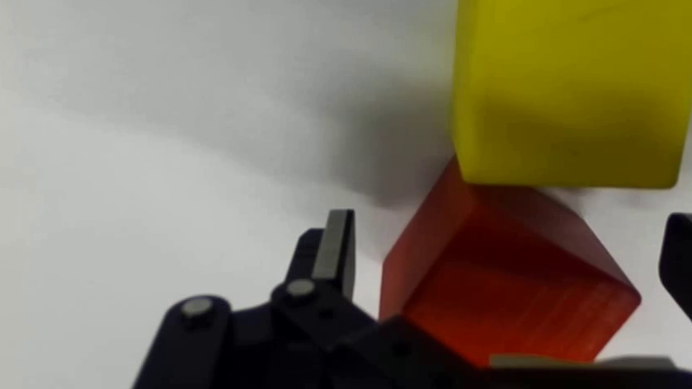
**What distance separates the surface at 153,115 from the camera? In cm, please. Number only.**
18.4

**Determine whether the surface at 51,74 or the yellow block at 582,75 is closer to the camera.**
yellow block at 582,75

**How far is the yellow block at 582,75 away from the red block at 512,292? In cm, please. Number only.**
5.5

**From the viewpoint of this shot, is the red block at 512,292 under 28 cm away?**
yes

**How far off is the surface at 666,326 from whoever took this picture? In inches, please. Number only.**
7.5

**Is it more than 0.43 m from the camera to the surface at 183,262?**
no

